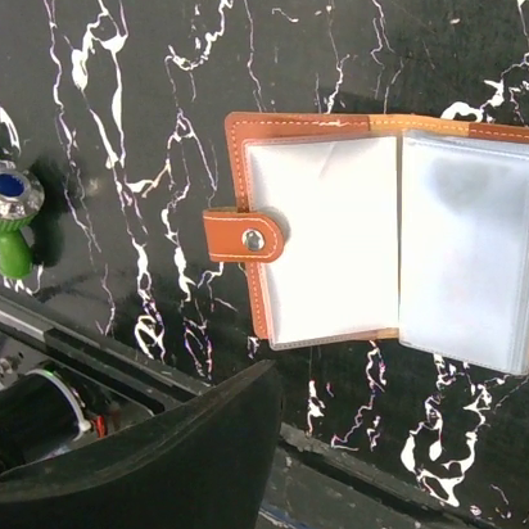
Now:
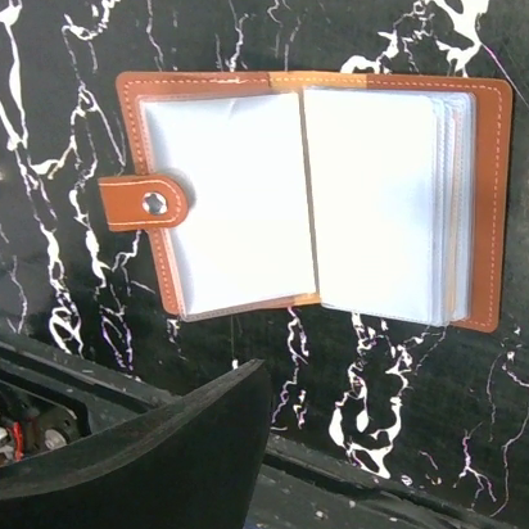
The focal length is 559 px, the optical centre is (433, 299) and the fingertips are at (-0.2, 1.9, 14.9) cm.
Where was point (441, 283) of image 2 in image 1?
out of view
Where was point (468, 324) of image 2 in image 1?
out of view
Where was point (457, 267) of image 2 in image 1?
out of view
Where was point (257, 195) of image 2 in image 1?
[350, 235]
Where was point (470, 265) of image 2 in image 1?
out of view
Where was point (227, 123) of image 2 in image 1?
[327, 167]
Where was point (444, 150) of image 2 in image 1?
out of view
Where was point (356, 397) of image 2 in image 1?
[431, 428]
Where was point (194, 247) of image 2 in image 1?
[286, 280]
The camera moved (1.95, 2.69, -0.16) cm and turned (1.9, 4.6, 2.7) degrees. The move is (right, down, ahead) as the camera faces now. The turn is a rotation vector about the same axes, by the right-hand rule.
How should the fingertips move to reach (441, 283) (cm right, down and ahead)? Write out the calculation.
Same point in image 1: out of view, so can't triangulate
Estimated depth ≈ 23.4 cm
Right of the camera = (x - centre x) * depth / focal length = (441 - 433) * 23.4 / 559 = 0.3 cm
Down from the camera = (y - centre y) * depth / focal length = (283 - 299) * 23.4 / 559 = -0.7 cm
Offset = (right, down, depth) - fingertips = (0.3, -0.7, 23.4) - (-0.2, 1.9, 14.9) = (0.5, -2.6, 8.5) cm
If I closed now, would that point be between the fingertips? no
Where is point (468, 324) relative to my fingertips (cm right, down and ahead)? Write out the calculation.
Same point in image 1: out of view, so can't triangulate
Estimated depth ≈ 24.7 cm
Right of the camera = (x - centre x) * depth / focal length = (468 - 433) * 24.7 / 559 = 1.5 cm
Down from the camera = (y - centre y) * depth / focal length = (324 - 299) * 24.7 / 559 = 1.1 cm
Offset = (right, down, depth) - fingertips = (1.5, 1.1, 24.7) - (-0.2, 1.9, 14.9) = (1.7, -0.8, 9.8) cm
If I closed now, would that point be between the fingertips? no
